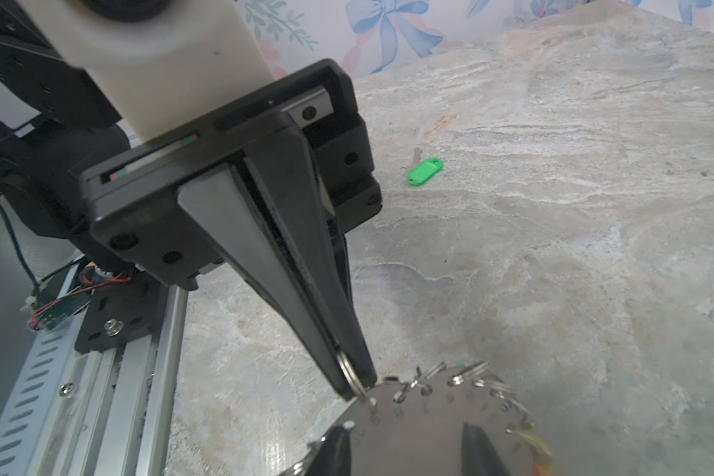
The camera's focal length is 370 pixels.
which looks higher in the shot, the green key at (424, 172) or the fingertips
the green key at (424, 172)
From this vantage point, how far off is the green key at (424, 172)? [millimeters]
395
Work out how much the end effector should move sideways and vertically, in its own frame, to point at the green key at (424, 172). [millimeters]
right by 24 and down by 31
